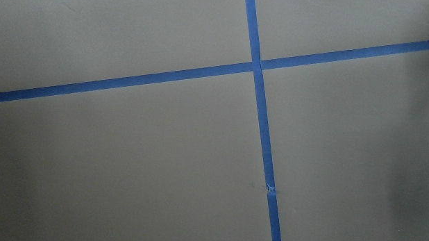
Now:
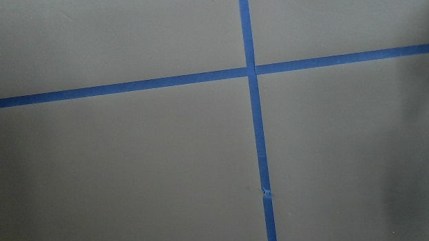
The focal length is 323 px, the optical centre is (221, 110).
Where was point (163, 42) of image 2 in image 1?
[167, 35]
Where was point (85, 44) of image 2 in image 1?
[87, 37]
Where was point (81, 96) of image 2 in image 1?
[83, 90]
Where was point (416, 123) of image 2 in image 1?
[424, 120]
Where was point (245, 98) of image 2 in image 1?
[250, 94]
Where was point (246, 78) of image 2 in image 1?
[252, 73]
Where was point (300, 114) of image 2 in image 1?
[306, 110]
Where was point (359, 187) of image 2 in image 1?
[364, 184]
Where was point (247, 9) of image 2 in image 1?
[253, 2]
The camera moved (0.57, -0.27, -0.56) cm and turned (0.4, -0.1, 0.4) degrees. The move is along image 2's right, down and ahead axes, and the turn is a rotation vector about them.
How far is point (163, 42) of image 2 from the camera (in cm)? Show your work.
Same point in image 1: (167, 35)
Lens distortion: small
Corrected for the turn = (167, 35) rotated by (-0.4, 0.1, -0.4) degrees = (167, 38)
Parallax in x = 167 - 163 = 4 px, too small to triangulate
Estimated depth ≈ 34.7 cm
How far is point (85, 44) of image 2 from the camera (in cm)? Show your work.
Same point in image 1: (87, 37)
Lens distortion: small
Corrected for the turn = (87, 37) rotated by (-0.4, 0.1, -0.4) degrees = (87, 40)
Parallax in y = 40 - 44 = -4 px, too small to triangulate
Estimated depth ≈ 34.8 cm
